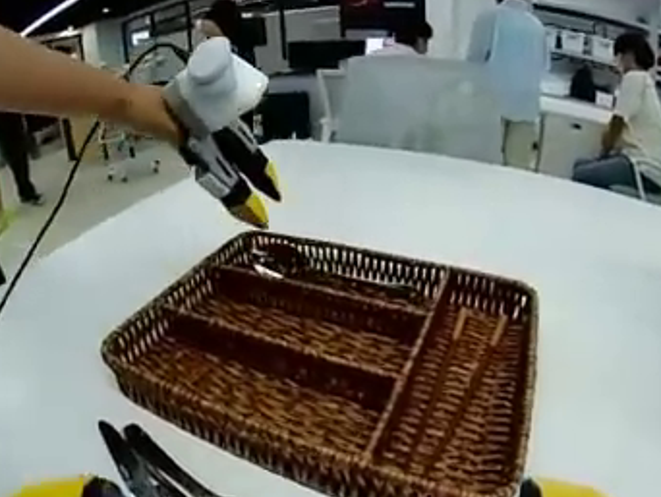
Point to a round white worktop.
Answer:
(632, 335)

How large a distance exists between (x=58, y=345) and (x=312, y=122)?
4.071m

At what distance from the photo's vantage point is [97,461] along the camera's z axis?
0.265 meters

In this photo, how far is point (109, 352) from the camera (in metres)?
0.314

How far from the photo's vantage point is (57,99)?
10.96 inches

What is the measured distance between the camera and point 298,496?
250mm

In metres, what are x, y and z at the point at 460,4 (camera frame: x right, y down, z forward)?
(1.490, -2.799, 3.873)

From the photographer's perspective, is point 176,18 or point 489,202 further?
point 176,18

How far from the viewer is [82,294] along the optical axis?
0.493m

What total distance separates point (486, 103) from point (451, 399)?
0.866m

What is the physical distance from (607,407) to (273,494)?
30.9 centimetres

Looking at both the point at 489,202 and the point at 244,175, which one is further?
the point at 489,202

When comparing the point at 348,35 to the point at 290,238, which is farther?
the point at 348,35

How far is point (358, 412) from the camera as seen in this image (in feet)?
1.016

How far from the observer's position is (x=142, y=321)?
0.368 meters

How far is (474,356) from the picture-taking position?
0.360m

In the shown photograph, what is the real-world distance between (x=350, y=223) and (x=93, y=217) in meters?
3.158

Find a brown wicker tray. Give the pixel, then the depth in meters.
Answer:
(480, 432), 0.284 meters

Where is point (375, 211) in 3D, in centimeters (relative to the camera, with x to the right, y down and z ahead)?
(7.7, -6.3, 68.6)
